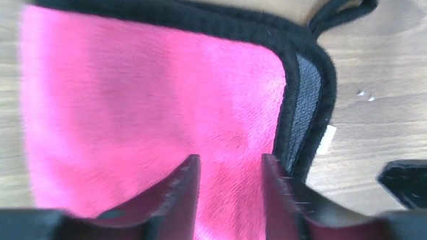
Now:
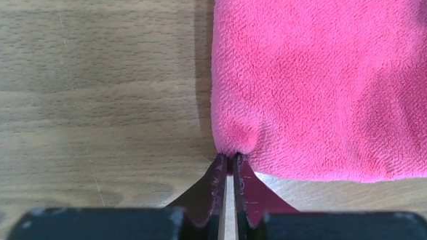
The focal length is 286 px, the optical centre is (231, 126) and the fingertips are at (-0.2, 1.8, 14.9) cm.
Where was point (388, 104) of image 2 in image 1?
[222, 198]
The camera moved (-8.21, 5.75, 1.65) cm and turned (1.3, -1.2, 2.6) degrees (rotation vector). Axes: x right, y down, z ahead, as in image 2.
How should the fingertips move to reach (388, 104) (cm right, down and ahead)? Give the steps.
Same point in image 1: (222, 198)
Lens distortion: small
With the camera's turn undone = (222, 198) rotated by (-1.3, 1.2, -2.6) degrees = (231, 205)
Disparity in x = 231 - 388 = -157 px
Pixels from centre = 231 - 231 = 0 px
Depth = (focal length * move right - pixels from centre * move ahead) / disparity = (286 * (-8.21) - 0 * 1.65) / (-157) = (-2348.06 - 0) / (-157) = -2348.06 / (-157) = 15.0 cm
Right of the camera = (x - centre x) * depth / focal length = (388 - 231) * 15.0 / 286 = 8.2 cm
Down from the camera = (y - centre y) * depth / focal length = (104 - 126) * 15.0 / 286 = -1.2 cm
Offset = (right, down, depth) - fingertips = (8.2, -1.2, 15.0) - (-0.2, 1.8, 14.9) = (8.4, -3.0, 0.1) cm
Would closing now pinch that exact spot? no
